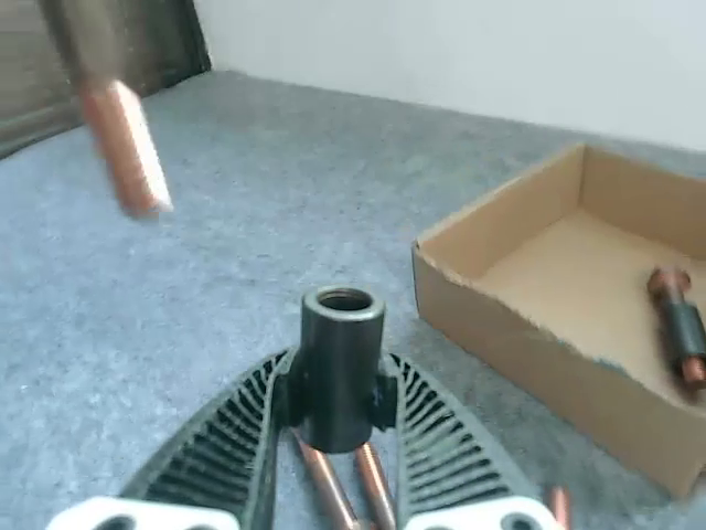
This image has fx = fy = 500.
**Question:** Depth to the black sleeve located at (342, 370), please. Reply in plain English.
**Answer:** Looking through the camera, the black sleeve located at (342, 370) is about 10.7cm away.

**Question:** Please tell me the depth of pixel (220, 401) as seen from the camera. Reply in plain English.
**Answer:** Pixel (220, 401) is at a depth of 10.2cm.

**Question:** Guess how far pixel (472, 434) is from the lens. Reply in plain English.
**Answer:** Relative to the camera, pixel (472, 434) sits at a depth of 9.2cm.

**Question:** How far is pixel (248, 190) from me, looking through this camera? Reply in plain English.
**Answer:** Pixel (248, 190) is at a depth of 43.4cm.

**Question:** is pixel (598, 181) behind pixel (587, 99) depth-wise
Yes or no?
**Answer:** no

